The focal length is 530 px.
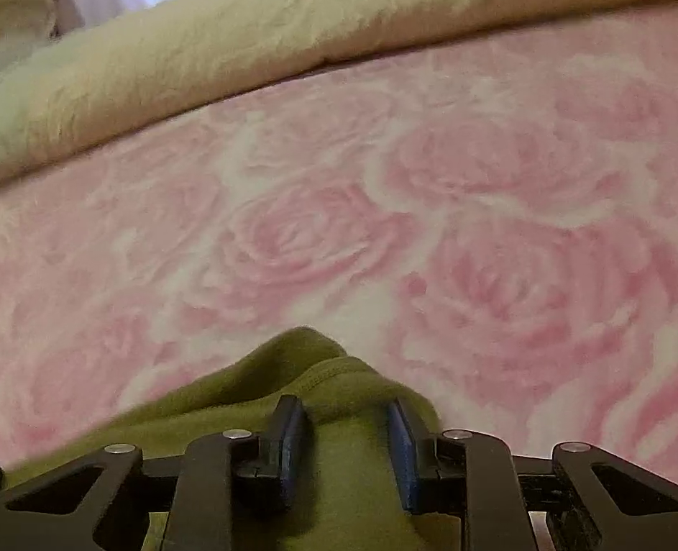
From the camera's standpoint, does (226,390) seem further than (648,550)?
Yes

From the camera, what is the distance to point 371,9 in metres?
0.492

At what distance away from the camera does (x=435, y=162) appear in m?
0.278

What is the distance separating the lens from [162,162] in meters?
0.413

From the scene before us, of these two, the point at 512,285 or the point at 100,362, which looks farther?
the point at 100,362

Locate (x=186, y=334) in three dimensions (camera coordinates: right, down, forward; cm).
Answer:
(-6.4, 2.5, 21.8)

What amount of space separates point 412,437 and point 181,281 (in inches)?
7.09

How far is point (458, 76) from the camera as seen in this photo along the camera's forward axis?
15.09 inches

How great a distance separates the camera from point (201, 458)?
0.087 metres

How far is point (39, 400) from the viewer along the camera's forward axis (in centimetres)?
21.2

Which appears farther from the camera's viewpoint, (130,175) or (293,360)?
(130,175)

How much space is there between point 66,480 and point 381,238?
0.176m

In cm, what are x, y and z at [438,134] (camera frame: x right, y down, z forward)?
(5.8, -8.3, 30.6)

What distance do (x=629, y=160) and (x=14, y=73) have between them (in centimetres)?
83.5

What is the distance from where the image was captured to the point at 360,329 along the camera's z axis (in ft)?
0.623

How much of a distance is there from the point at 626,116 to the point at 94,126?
54.0 cm

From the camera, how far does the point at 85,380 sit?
21.4 cm

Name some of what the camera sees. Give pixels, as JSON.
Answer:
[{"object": "garment", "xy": [342, 506]}]
